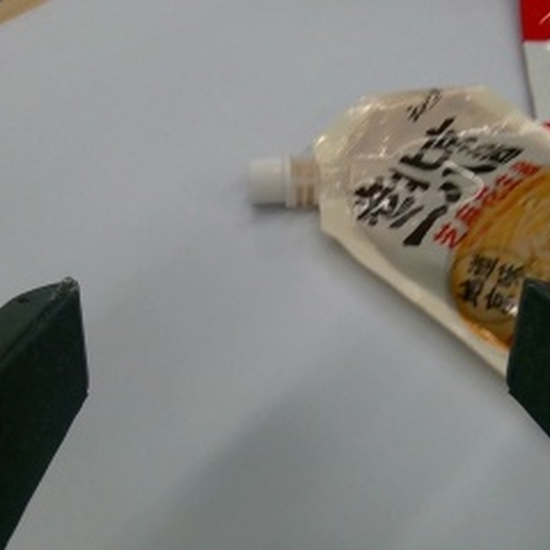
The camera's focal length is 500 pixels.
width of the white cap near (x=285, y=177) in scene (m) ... 0.025
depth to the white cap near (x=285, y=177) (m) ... 0.189
